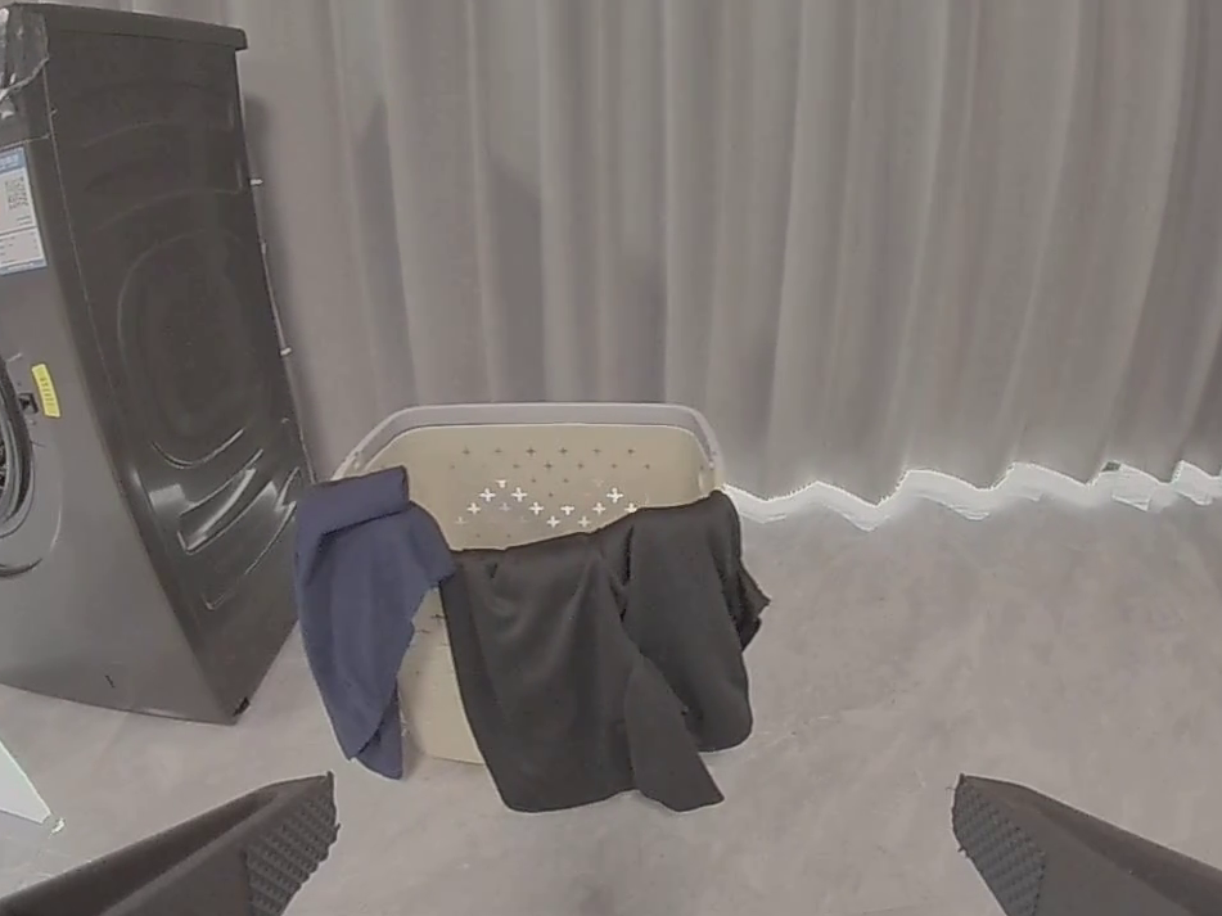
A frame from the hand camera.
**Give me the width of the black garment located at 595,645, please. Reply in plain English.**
That'd be about 28 cm.

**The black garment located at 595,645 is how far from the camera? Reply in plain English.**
Estimated at 57 cm.

